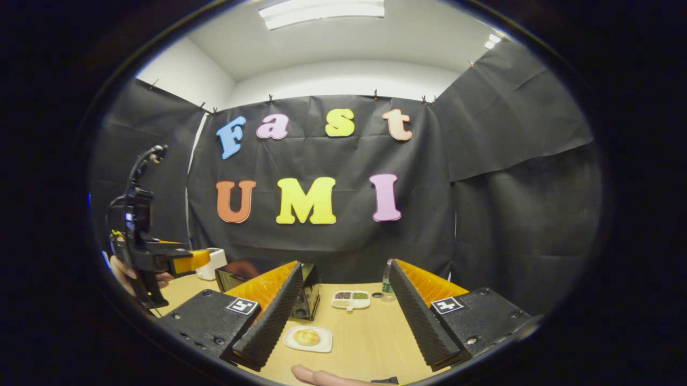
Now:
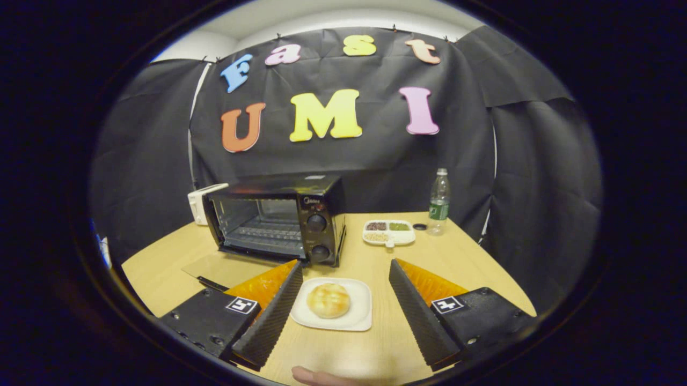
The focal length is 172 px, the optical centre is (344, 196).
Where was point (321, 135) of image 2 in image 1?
[302, 220]
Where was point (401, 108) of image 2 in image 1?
[370, 197]
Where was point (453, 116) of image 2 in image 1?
[417, 197]
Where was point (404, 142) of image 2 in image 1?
[371, 228]
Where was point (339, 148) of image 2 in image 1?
[316, 232]
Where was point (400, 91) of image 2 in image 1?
[370, 179]
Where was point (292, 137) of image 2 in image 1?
[278, 219]
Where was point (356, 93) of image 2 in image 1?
[333, 182]
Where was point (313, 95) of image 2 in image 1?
[296, 181]
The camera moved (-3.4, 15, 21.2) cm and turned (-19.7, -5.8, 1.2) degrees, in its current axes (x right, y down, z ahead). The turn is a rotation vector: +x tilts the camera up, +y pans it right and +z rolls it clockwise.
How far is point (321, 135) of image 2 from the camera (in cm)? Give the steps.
Same point in image 1: (302, 220)
Lens distortion: too large to triangulate
Depth by eye ≈ 74.9 cm
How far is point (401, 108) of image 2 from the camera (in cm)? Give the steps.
Same point in image 1: (370, 197)
Lens distortion: too large to triangulate
Depth by eye ≈ 67.5 cm
